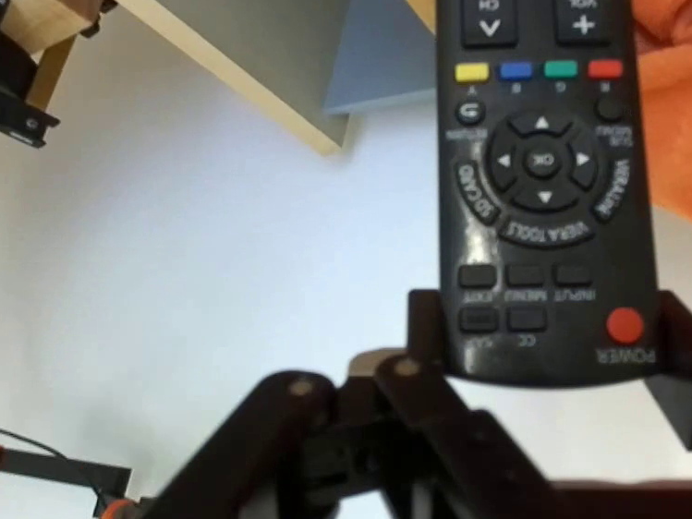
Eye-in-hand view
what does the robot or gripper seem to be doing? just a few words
holding a tv remote
Estimate the distance that separates point (429, 513) and the remote seen at (542, 154). Roughly is fine. Say it as you would aloud.
Eighty-four millimetres
Give an estimate of the distance between point (397, 13) and point (340, 486). Roughly is fine. Say it as you would aloud.
Six hundred millimetres
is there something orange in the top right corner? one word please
yes
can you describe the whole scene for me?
a black tv remote is held in a dark gripper over a plain white surface, appearing upside down with its red power button near the bottom. there's a grey panel with a pale wood-coloured edge near the top and some orange material at the top right. more dark hardware and a thin cable show at the left edge.
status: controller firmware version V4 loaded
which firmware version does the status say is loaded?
the status says firmware version V4 is loaded.
